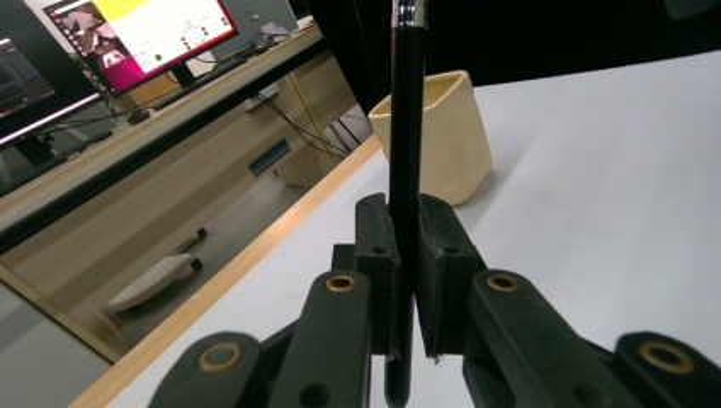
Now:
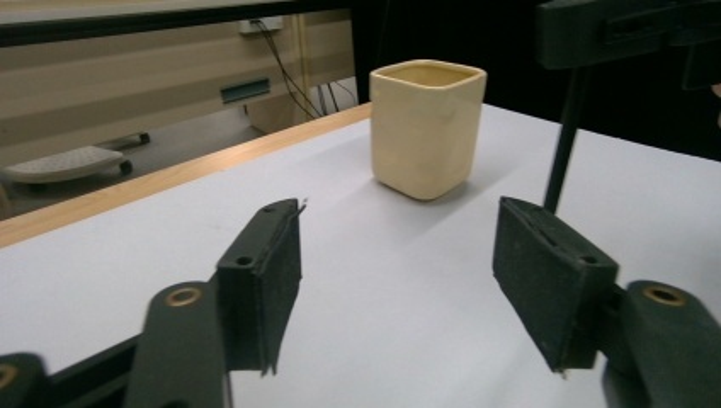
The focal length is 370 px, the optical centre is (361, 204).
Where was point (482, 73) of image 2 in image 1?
[464, 75]
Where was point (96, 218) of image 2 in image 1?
[196, 325]
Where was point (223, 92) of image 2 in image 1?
[251, 167]
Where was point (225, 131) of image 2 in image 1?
[265, 199]
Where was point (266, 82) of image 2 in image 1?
[284, 142]
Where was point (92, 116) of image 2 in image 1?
[155, 233]
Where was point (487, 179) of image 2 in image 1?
[510, 160]
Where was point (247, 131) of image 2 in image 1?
[284, 191]
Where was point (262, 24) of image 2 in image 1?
[261, 95]
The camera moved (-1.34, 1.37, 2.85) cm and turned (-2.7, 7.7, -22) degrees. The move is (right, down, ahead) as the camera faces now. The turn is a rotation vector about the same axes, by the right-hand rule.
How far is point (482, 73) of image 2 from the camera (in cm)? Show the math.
In image 1: (464, 75)
Lens distortion: small
With the camera's turn undone = (464, 75) rotated by (2.7, -7.7, 22) degrees = (457, 99)
Shift in y = 99 - 73 = 26 px
Pixels from centre = 99 - 204 = -105 px
Depth = (focal length * move down - pixels from centre * move ahead) / shift = (370 * 1.37 - (-105) * 2.85) / 26 = (506.9 - (-299.25)) / 26 = 806.15 / 26 = 31.0 cm
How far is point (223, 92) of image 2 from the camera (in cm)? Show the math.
In image 1: (251, 167)
Lens distortion: small
With the camera's turn undone = (251, 167) rotated by (2.7, -7.7, 22) degrees = (221, 97)
Shift in y = 97 - 92 = 5 px, too small to triangulate
Depth ~ 142.3 cm
